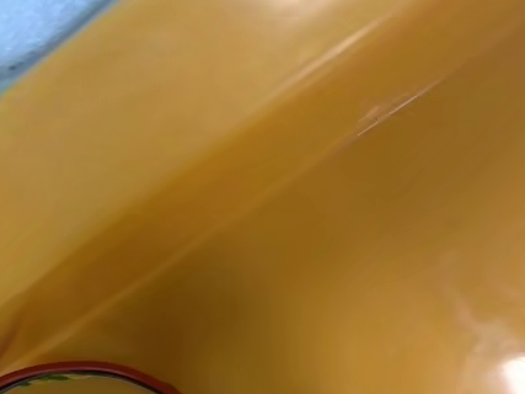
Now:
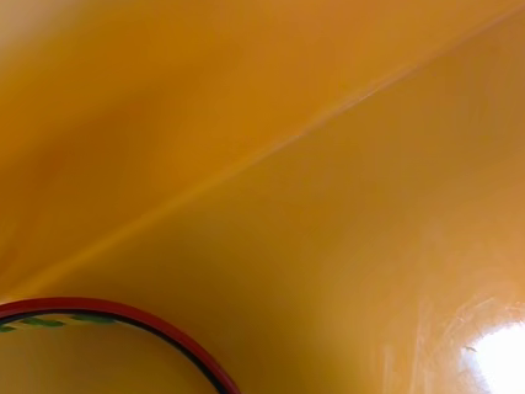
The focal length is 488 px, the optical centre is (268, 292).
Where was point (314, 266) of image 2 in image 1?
[265, 318]
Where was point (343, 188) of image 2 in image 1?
[283, 254]
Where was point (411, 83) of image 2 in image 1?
[330, 166]
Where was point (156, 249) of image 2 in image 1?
[138, 313]
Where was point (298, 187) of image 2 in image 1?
[247, 256]
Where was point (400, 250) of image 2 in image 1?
[334, 300]
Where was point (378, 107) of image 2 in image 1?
[305, 188]
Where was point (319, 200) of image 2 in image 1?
[264, 265]
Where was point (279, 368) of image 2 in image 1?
out of view
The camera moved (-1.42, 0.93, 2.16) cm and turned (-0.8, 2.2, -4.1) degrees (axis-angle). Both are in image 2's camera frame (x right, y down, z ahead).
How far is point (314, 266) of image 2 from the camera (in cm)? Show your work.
Same point in image 1: (265, 318)
Lens distortion: small
Without the rotation = (265, 318) rotated by (0.8, -2.2, 4.1) degrees = (245, 310)
Parallax in x = 245 − 314 = -69 px
Pixels from centre = 245 − 268 = -23 px
Depth = (focal length × move right − pixels from centre × move ahead) ÷ parallax = (488 × (-1.42) − (-23) × 2.16) ÷ (-69) = (-692.96 − (-49.68)) ÷ (-69) = -643.28 ÷ (-69) = 9.3 cm
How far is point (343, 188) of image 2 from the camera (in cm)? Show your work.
Same point in image 1: (283, 254)
Lens distortion: small
Without the rotation = (283, 254) rotated by (0.8, -2.2, 4.1) degrees = (267, 248)
Parallax in x = 267 − 343 = -76 px
Pixels from centre = 267 − 268 = -1 px
Depth = (focal length × move right − pixels from centre × move ahead) ÷ parallax = (488 × (-1.42) − (-1) × 2.16) ÷ (-76) = (-692.96 − (-2.16)) ÷ (-76) = -690.8 ÷ (-76) = 9.1 cm
